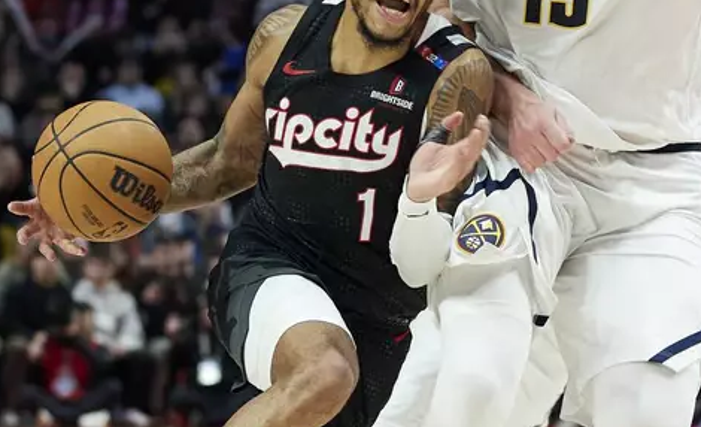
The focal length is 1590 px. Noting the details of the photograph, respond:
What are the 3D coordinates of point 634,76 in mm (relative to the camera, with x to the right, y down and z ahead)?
(849, -408, 4740)

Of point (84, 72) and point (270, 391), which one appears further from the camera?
point (84, 72)

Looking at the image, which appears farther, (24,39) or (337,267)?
(24,39)

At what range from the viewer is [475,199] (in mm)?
4602

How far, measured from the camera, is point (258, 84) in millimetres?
5276

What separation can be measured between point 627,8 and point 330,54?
38.3 inches

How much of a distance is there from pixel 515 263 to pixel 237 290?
0.99 m

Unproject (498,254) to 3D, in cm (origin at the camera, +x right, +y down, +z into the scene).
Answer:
(41, 11, 445)

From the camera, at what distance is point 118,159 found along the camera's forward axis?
16.8 feet

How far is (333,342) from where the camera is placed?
15.0ft

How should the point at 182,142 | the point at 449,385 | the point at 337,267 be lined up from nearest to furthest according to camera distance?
the point at 449,385 → the point at 337,267 → the point at 182,142

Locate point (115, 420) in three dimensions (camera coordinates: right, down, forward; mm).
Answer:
(-1902, 1673, 12960)

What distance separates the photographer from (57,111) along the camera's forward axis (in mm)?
15183

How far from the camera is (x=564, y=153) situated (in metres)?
4.74

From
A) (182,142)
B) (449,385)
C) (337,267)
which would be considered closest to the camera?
(449,385)

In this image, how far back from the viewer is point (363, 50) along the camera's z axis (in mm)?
5056

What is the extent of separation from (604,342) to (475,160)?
67 cm

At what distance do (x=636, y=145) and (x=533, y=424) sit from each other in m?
1.19

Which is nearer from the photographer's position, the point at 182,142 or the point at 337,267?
the point at 337,267

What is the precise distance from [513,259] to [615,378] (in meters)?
0.45

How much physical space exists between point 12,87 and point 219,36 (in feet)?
7.04

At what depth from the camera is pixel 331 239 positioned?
512 centimetres

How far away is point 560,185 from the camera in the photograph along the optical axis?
475cm
